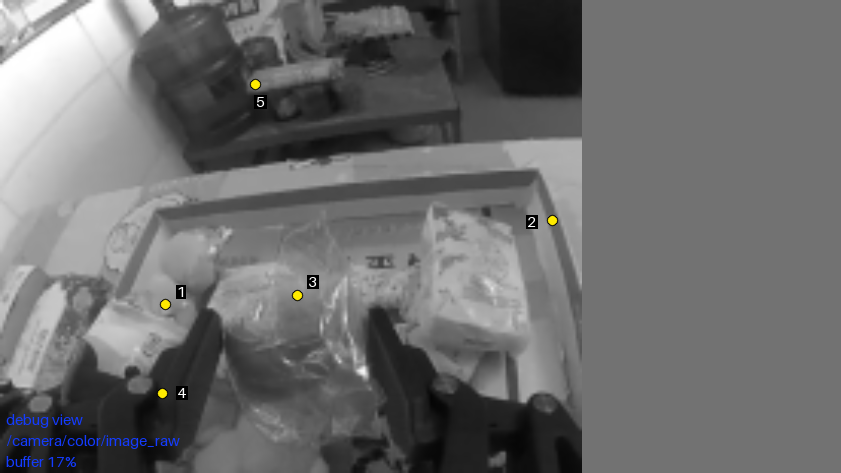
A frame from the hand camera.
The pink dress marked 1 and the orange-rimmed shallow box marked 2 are 24 centimetres apart.
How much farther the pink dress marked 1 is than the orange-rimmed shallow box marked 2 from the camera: 5 centimetres.
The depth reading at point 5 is 89 centimetres.
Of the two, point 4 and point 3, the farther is point 3.
